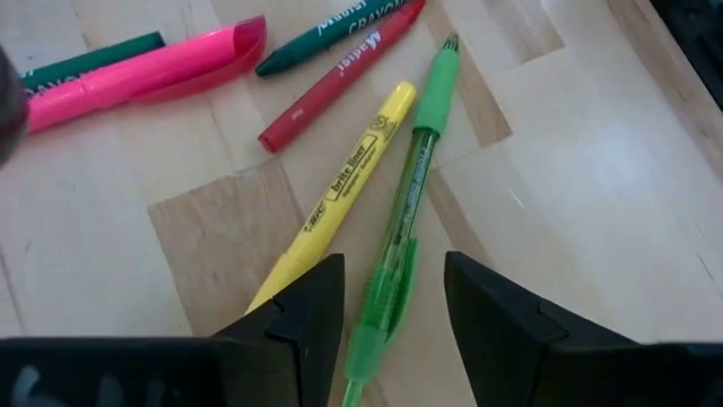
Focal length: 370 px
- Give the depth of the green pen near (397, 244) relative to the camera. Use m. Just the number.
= 0.122
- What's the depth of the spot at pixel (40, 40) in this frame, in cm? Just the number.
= 12.6
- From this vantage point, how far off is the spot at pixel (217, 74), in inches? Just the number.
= 5.0
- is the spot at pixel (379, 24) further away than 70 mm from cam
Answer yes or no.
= yes
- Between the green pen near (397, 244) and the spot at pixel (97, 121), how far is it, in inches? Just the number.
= 4.3
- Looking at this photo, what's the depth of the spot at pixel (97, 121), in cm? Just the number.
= 12.2
